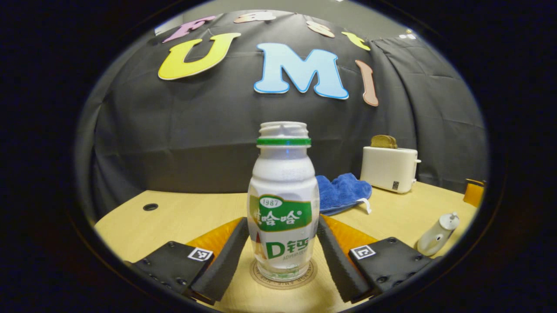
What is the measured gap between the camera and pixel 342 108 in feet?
1.322

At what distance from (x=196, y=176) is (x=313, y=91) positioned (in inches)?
18.33

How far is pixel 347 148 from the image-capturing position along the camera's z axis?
16.52 inches

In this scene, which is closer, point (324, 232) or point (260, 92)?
point (324, 232)

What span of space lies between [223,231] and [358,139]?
1.578 feet

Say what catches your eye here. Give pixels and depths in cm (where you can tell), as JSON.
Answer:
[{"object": "round printed coaster", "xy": [283, 284]}, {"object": "green label", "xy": [283, 204], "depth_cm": 8.3}]

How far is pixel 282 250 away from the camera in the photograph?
0.284 ft

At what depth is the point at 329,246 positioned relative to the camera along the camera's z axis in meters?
0.079

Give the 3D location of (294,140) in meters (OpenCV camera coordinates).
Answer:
(0.009, -0.013, 0.087)

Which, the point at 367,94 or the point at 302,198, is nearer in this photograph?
the point at 302,198

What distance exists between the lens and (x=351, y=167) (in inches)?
16.93

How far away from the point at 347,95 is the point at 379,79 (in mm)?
317

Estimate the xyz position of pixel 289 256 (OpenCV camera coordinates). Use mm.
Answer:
(8, 92, 88)

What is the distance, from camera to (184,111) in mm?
329

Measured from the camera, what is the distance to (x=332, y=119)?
40.0 cm

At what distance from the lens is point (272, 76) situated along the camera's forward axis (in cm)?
35.8

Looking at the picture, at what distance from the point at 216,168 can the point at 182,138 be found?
0.490 feet
